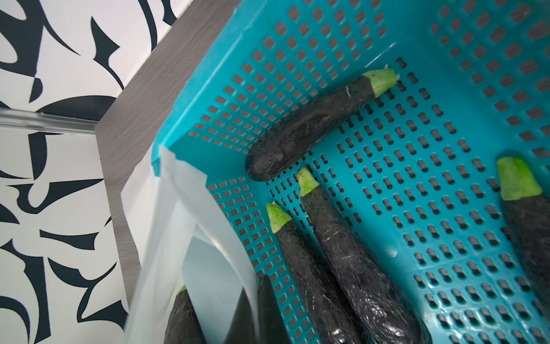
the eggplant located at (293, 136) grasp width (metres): 0.03
